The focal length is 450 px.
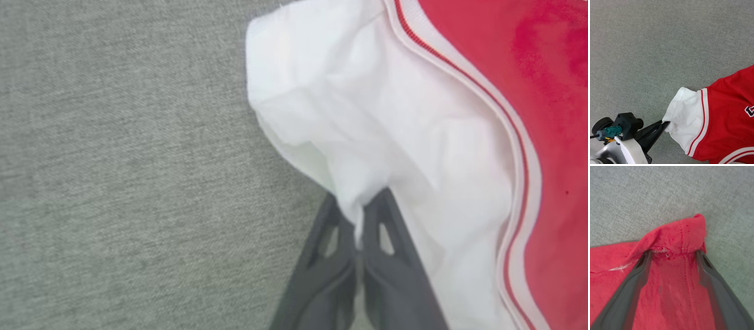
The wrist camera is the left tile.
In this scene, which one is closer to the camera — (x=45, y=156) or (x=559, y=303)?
(x=559, y=303)

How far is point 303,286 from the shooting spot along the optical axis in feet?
0.251

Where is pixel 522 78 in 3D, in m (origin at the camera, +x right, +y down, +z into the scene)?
(0.091, -0.036, 0.168)

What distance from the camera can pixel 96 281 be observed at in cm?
16.4

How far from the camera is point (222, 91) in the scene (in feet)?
0.582

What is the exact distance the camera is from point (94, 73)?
0.178 meters

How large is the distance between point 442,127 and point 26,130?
0.145m

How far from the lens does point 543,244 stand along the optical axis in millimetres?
151

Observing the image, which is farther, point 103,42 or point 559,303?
point 103,42

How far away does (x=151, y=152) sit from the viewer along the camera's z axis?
17.2cm

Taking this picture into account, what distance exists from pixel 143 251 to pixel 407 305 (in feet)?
0.389

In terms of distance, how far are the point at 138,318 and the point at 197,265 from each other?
2.5cm

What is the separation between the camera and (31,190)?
0.169 metres

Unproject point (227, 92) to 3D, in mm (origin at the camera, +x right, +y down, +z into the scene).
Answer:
(-24, -28, 177)

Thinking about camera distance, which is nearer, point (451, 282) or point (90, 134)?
point (451, 282)

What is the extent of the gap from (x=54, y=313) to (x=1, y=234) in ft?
0.103

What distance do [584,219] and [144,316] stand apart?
161 mm

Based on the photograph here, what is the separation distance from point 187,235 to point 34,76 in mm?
79

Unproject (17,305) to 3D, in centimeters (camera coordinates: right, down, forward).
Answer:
(-8.7, 4.5, 16.1)

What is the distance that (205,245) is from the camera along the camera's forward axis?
16.7 cm

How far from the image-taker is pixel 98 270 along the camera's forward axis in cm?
16.4
